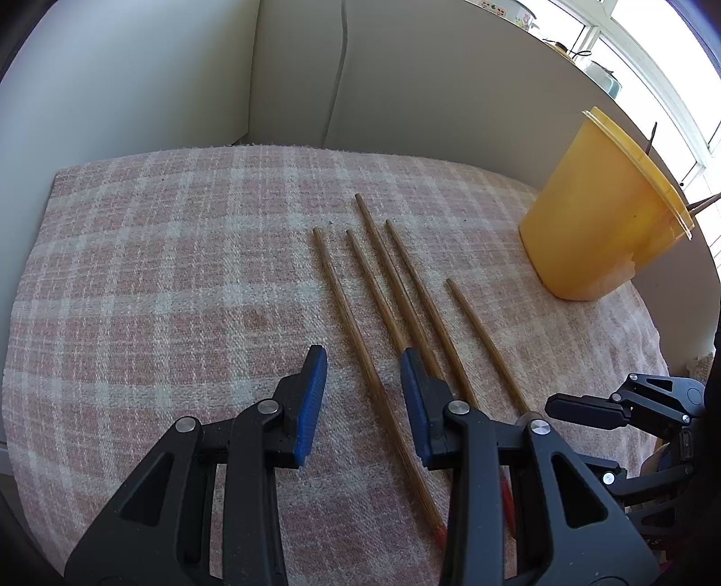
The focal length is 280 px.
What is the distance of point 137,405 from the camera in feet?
0.265

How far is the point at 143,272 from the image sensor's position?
4.37 inches

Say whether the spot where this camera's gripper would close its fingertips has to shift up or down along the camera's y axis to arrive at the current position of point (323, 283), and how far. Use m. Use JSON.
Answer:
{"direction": "up", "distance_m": 0.036}

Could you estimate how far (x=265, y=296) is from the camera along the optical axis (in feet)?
0.411

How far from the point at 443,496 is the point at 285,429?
0.085 metres

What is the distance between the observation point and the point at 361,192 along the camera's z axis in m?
0.182

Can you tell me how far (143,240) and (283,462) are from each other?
0.451ft

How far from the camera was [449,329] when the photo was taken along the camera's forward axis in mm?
145

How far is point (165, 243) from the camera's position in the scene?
12.3 centimetres

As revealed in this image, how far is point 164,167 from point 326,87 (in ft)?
0.901

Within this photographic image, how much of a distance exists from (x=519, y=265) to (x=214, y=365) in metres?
0.212

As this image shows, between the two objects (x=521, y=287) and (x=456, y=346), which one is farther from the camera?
(x=521, y=287)

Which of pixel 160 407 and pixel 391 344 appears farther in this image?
pixel 391 344

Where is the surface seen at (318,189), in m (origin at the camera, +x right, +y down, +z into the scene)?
(-0.028, -0.063, 0.173)

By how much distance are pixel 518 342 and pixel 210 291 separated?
7.00 inches

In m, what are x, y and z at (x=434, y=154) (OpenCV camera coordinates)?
(0.104, -0.187, 0.359)

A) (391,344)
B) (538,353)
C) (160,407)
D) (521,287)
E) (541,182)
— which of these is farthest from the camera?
(541,182)

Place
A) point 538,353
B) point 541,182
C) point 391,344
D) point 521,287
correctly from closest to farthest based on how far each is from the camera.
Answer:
1. point 391,344
2. point 538,353
3. point 521,287
4. point 541,182

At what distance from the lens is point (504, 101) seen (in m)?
0.262

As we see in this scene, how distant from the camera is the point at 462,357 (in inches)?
5.41

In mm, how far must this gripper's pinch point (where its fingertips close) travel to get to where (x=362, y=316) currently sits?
20

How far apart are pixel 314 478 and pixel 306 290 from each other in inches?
3.41

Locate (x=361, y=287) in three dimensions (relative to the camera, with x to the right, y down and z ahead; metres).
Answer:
(0.000, 0.001, 0.143)

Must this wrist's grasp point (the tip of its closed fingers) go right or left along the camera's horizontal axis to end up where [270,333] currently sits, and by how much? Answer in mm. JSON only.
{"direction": "left", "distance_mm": 40}

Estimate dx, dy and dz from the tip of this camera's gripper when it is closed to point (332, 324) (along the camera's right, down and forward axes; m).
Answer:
(-0.013, -0.016, -0.003)

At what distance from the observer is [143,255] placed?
0.115 m

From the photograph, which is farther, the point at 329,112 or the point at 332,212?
the point at 329,112
